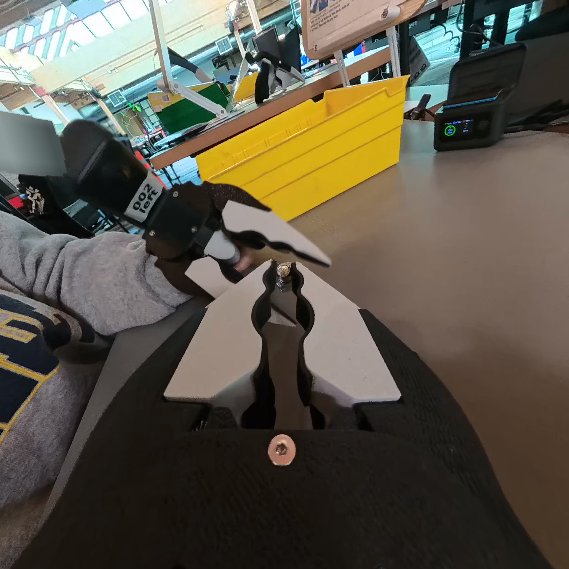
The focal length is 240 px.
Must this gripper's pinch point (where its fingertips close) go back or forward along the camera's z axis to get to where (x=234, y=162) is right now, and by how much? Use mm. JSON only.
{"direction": "forward", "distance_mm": 296}

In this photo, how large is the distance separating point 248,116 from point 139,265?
587 millimetres

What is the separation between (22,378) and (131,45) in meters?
7.405

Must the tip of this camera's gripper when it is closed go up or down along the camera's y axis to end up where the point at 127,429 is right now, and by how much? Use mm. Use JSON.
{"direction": "down", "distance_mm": 48}

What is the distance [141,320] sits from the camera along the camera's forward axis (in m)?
0.283

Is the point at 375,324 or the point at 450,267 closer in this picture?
the point at 375,324

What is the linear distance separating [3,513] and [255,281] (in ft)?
0.794

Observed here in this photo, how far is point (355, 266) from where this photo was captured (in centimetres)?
23.8

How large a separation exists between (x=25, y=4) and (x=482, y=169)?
21.997ft

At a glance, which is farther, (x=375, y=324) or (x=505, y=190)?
(x=505, y=190)

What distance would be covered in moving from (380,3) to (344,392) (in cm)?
68.6

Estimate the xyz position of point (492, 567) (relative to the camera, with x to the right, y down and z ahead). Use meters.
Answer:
(0.032, 0.043, 0.037)

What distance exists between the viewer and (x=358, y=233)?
10.87 inches

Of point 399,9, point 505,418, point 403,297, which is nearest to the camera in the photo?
point 505,418

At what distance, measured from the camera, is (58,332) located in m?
0.248

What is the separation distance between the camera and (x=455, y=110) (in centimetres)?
30.4

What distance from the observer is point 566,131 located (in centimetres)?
27.7

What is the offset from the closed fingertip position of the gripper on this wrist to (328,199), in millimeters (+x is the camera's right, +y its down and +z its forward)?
(67, -116, 207)

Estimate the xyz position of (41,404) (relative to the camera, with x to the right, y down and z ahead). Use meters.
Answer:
(-0.210, 0.104, 0.206)

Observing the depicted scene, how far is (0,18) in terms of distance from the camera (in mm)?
3607

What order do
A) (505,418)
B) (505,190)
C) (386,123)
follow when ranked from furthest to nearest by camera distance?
(386,123), (505,190), (505,418)

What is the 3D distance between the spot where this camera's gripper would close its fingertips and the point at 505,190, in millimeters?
254

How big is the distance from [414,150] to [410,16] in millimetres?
257

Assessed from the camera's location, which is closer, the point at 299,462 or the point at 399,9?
the point at 299,462

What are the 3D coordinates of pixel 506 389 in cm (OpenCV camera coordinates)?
(12.0, 5.7, 12.9)

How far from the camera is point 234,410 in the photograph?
70 mm

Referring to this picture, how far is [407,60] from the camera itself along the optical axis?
2.207 feet
